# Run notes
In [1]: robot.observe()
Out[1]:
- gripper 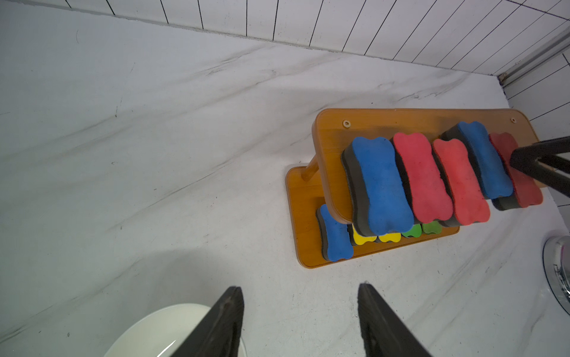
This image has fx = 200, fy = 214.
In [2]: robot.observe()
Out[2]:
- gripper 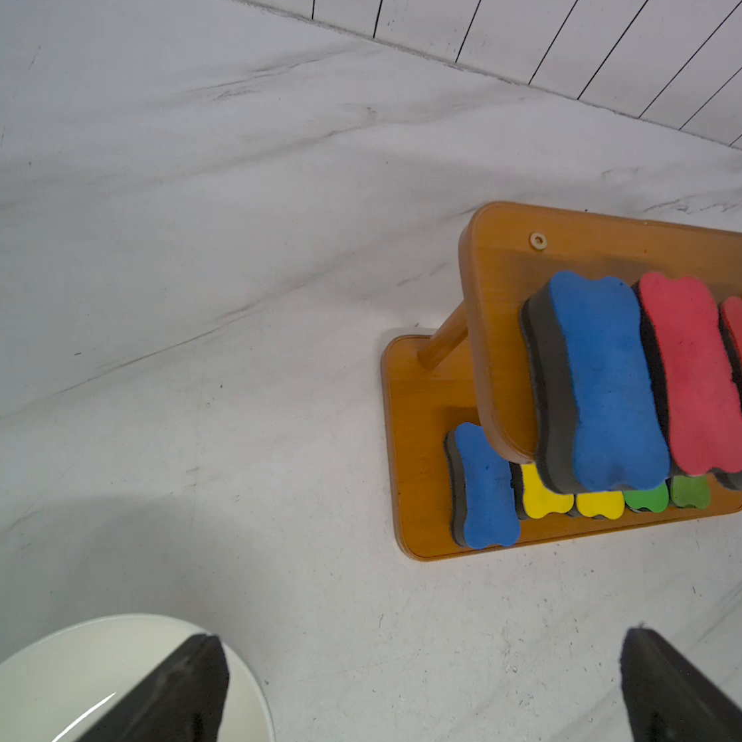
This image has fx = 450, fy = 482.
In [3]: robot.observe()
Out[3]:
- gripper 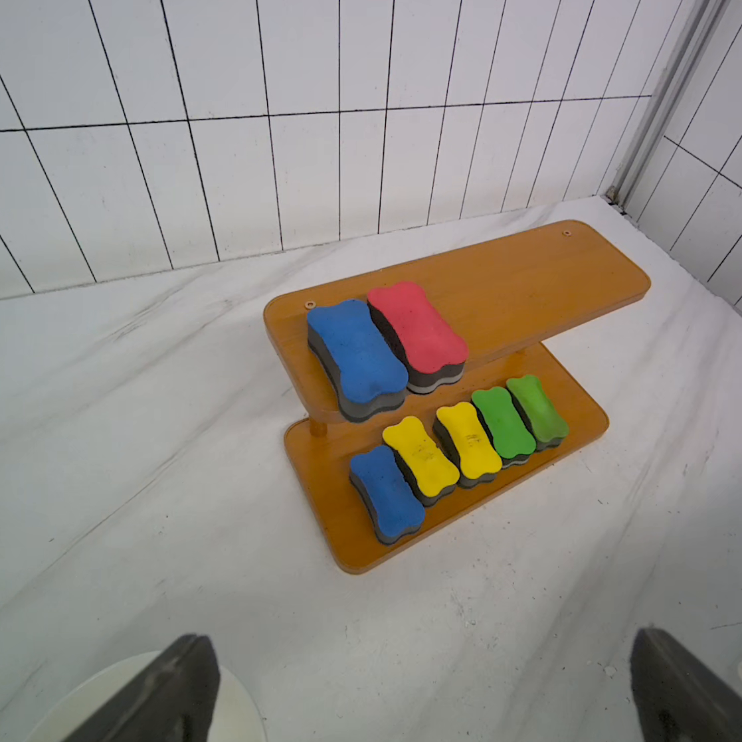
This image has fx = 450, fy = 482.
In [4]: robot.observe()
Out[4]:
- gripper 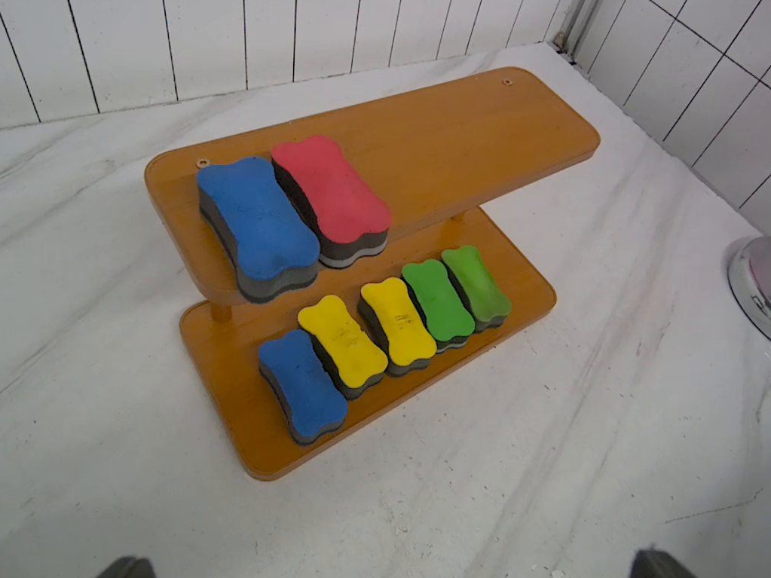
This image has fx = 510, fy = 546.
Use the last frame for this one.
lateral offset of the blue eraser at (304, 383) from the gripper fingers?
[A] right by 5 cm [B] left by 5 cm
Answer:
B
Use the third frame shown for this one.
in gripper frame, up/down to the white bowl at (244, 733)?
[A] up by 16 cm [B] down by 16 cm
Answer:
B
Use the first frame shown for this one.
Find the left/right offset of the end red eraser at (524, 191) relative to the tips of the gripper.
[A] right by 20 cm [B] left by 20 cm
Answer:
A
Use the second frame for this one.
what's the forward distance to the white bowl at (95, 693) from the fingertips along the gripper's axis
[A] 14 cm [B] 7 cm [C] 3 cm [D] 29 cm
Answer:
B
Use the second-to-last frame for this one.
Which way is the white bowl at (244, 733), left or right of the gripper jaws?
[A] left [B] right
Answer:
A
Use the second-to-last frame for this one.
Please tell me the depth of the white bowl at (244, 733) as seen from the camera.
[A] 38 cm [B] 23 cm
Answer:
B
